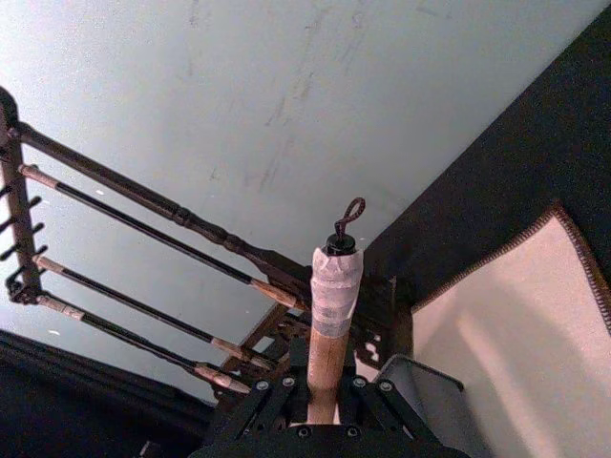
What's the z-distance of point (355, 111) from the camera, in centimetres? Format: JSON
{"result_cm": 37.5}
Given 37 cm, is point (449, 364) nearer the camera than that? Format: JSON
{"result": true}
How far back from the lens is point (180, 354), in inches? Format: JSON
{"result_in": 35.2}
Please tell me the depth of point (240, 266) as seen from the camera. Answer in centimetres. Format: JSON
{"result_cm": 59.6}
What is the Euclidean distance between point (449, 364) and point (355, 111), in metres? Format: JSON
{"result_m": 0.247}
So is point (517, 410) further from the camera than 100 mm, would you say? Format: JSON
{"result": true}
